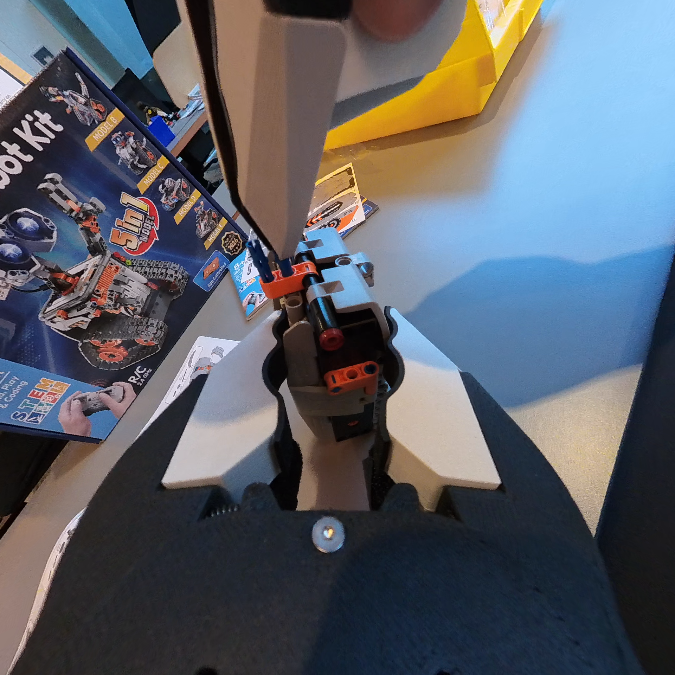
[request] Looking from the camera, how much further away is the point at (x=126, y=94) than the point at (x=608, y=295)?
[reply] 181.9 cm
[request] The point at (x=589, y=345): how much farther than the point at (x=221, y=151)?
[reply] 7.1 cm
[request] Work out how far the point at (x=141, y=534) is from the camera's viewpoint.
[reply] 5.4 cm
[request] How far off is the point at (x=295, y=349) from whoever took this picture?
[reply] 10.9 cm
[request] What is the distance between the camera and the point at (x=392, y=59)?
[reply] 6.5 cm
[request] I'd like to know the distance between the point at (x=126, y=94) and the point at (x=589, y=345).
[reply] 296.9 cm
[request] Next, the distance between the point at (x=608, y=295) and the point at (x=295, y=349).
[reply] 17.5 cm
